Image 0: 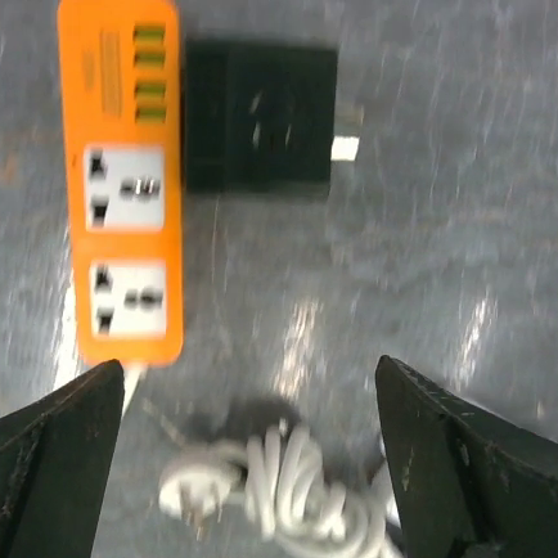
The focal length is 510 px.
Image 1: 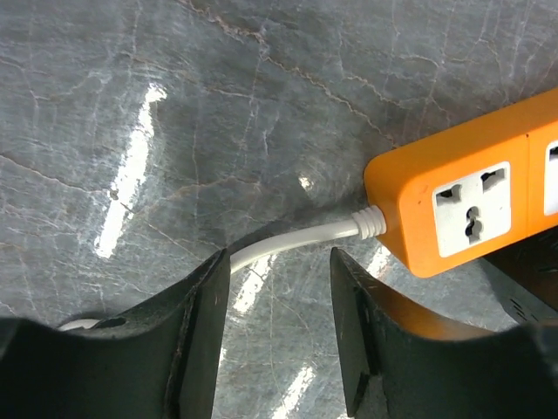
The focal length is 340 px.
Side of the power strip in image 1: right.
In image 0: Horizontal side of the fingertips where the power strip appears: left
